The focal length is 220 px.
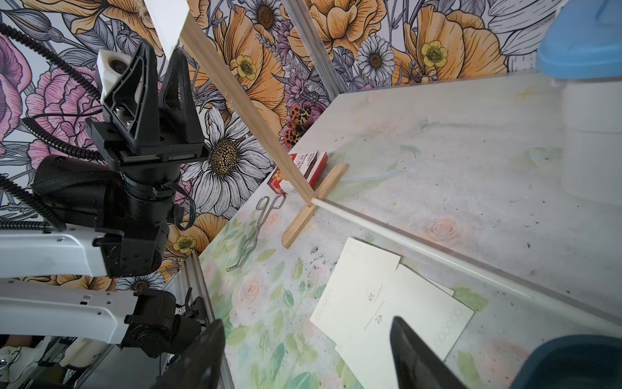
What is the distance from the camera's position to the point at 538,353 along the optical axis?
0.518 feet

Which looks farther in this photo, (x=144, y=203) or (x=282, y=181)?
(x=282, y=181)

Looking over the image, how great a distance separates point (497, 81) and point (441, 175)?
22.2 centimetres

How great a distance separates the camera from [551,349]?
0.16 metres

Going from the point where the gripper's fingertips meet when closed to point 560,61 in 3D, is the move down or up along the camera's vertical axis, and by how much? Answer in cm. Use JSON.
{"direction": "up", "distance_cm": 14.7}

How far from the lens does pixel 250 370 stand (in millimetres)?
354

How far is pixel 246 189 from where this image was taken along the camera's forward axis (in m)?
0.73

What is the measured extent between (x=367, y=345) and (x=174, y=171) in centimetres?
31.0

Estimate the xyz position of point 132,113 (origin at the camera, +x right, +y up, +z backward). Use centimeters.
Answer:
(-16.6, 8.0, -20.8)

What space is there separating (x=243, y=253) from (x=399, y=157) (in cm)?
41.3

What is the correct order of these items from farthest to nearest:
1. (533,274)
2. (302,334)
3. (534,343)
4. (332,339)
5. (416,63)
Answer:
(416,63), (302,334), (332,339), (533,274), (534,343)

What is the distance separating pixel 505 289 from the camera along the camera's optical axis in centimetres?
22.4

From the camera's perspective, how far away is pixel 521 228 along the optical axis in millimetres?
263

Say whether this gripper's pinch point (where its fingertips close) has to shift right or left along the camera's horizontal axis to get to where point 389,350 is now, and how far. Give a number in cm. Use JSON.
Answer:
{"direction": "right", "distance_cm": 10.3}

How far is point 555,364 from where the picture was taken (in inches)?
6.56

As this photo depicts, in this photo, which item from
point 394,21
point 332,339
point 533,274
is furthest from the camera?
point 394,21

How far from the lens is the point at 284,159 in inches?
15.40

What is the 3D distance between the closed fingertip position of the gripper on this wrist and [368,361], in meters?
0.23

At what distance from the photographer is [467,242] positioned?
0.937ft

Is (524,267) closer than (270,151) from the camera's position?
Yes

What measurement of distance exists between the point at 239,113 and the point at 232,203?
44.1 cm

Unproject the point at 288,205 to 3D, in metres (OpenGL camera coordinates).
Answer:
(-0.044, -0.005, -0.553)

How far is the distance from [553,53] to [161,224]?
41.8cm

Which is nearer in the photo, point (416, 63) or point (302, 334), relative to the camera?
point (302, 334)

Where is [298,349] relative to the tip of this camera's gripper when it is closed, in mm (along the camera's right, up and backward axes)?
(-11, -156, -235)

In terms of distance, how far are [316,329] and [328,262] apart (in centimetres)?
10.1

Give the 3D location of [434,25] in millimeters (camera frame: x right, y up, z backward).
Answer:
(276, 354, -463)
